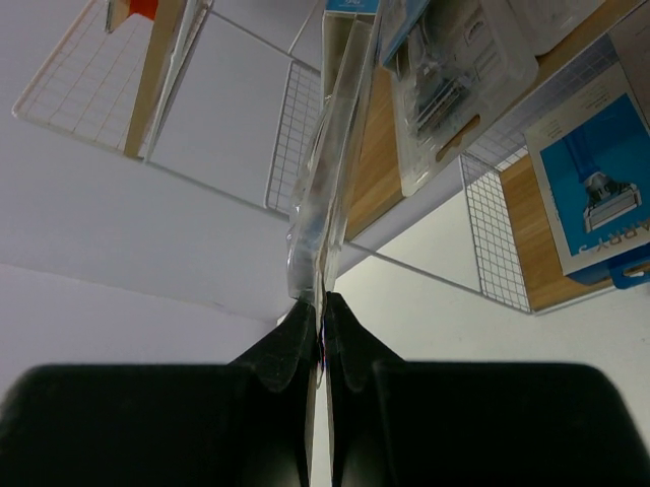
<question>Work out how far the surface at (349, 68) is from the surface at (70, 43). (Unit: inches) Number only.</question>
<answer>10.3</answer>
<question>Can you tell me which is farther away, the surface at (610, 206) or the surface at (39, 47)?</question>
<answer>surface at (39, 47)</answer>
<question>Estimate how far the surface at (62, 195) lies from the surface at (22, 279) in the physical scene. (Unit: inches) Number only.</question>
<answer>13.6</answer>
